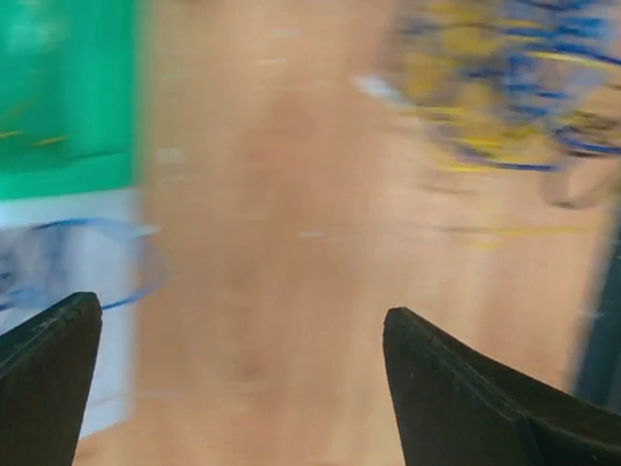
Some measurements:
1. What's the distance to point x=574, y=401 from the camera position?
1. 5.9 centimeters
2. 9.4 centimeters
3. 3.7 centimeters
2
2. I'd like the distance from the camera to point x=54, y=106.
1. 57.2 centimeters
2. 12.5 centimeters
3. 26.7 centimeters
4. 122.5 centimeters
3
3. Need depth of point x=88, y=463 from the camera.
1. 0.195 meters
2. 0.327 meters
2
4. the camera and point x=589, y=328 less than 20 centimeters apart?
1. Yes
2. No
2
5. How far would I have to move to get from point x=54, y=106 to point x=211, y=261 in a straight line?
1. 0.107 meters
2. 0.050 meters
1
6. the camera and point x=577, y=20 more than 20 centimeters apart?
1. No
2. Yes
2
